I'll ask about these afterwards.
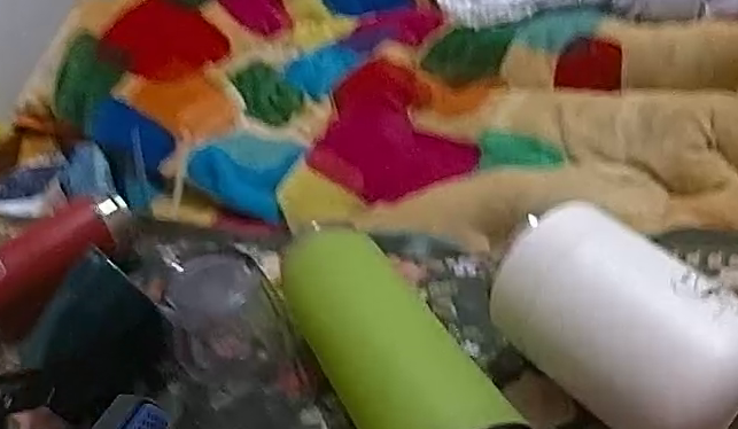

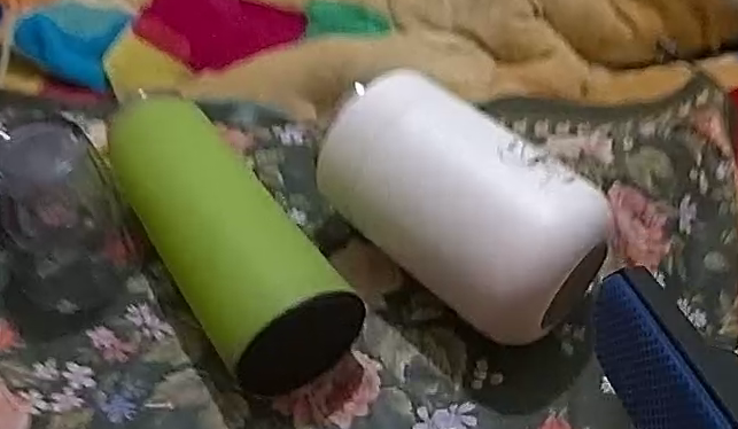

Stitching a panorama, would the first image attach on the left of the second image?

Yes

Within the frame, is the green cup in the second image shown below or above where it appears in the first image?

Above

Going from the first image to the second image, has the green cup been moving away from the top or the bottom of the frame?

The bottom

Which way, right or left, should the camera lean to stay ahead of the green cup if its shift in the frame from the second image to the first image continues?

Right

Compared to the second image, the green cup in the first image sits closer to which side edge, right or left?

Right

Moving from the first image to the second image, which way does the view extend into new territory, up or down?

Down

